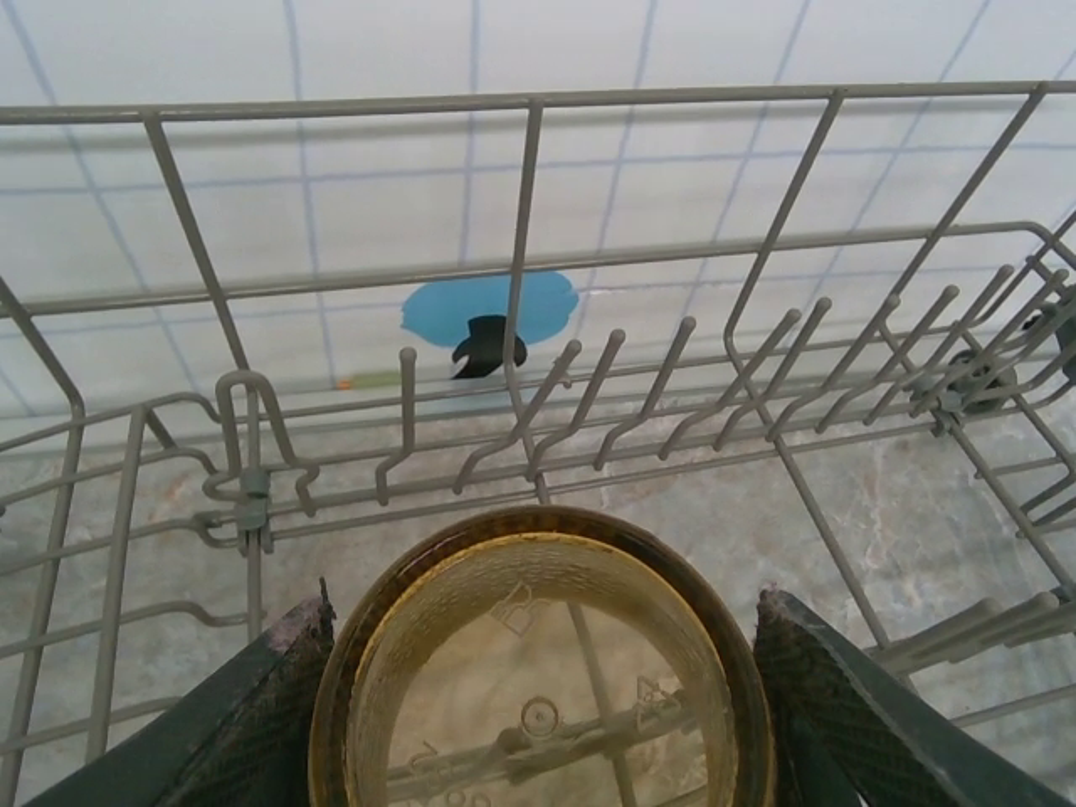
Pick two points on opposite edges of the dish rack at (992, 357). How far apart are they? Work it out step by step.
Actual size ≈ 42.3 cm
Opposite edges: (62, 455), (1047, 425)
Size in pixels = √((1047 − 62)² + (455 − 425)²) = 985 px
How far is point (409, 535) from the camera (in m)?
0.29
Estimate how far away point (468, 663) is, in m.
0.09
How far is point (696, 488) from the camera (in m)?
0.32
